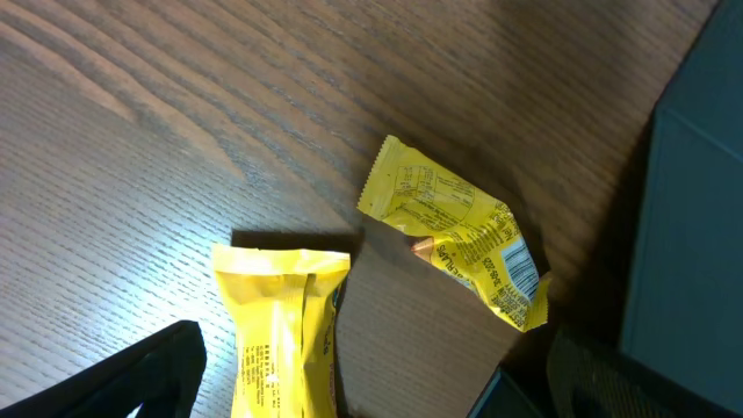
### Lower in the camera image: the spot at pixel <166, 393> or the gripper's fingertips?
the spot at pixel <166, 393>

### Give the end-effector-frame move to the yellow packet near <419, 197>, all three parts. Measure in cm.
2.0cm to the right; 0.6cm up; 7.5cm forward

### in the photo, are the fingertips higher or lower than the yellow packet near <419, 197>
lower

